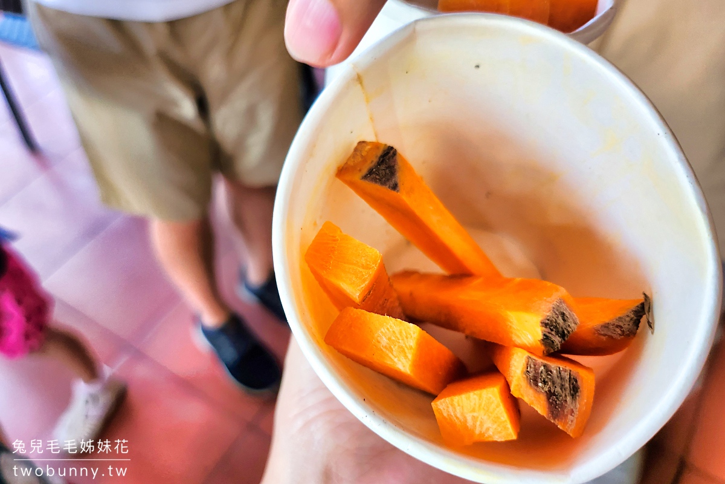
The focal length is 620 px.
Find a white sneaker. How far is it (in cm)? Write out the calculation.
Position in the image: (89, 410)
Edge pixels: (58, 440), (118, 381)
Size in the image = √((118 - 58)² + (440 - 381)²) = 84 px
True size ≈ 15.7 cm
Distance from the camera = focal length × true size / size in the image = 620 × 15.7 / 84 = 115.9 cm
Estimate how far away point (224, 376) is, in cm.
121.0
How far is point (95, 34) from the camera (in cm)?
80.6
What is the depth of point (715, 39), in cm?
68.4
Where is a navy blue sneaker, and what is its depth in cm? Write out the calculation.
Position in the image: (244, 356)
Edge pixels: (200, 322), (275, 391)
Size in the image = √((275 - 200)² + (391 - 322)²) = 102 px
True size ≈ 19.6 cm
Distance from the camera = focal length × true size / size in the image = 620 × 19.6 / 102 = 119.1 cm
